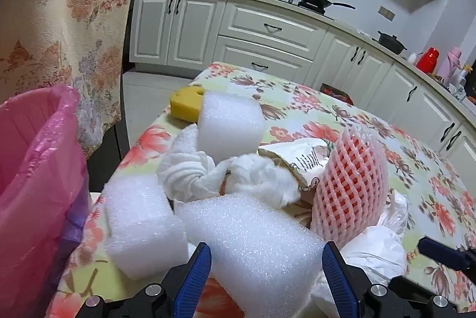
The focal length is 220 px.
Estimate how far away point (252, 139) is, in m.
0.202
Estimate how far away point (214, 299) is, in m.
0.153
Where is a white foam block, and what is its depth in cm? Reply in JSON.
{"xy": [267, 258], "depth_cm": 10.4}
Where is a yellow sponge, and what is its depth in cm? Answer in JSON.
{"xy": [186, 99], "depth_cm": 25.2}
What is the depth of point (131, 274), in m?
0.121
